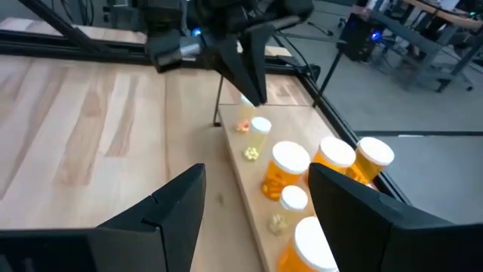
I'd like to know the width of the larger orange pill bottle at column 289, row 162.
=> about 39 mm
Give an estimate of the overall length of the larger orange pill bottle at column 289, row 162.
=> about 76 mm
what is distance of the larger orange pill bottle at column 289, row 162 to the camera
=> about 268 mm
